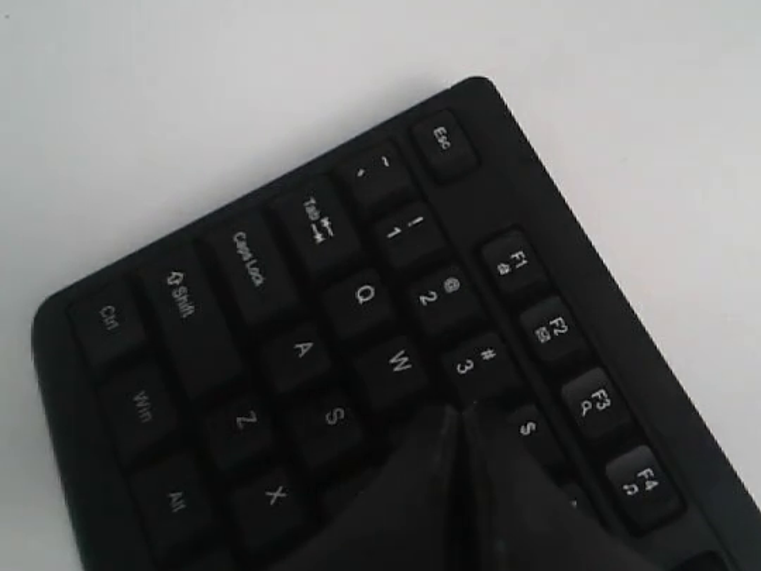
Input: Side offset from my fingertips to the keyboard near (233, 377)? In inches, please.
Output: Looks like 2.1 inches to the left.
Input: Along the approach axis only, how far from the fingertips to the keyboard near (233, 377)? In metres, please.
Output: 0.048 metres in the pointing direction.
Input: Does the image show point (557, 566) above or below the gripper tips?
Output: In the image, point (557, 566) is below the gripper tips.
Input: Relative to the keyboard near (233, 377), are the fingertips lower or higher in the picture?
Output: In the picture, the fingertips appear lower than the keyboard near (233, 377).
